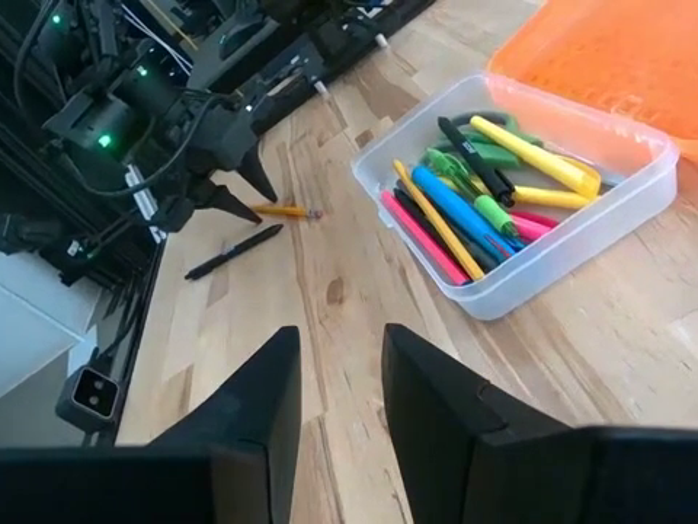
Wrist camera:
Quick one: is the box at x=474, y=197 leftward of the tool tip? no
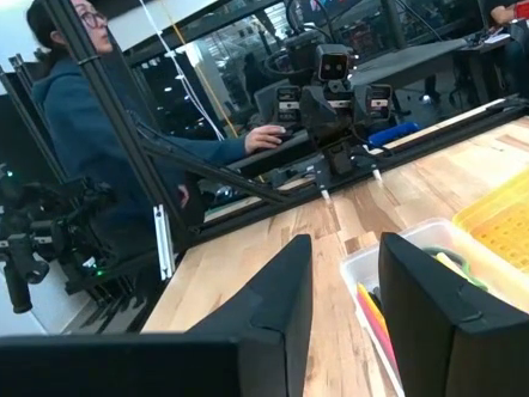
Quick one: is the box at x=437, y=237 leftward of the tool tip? no
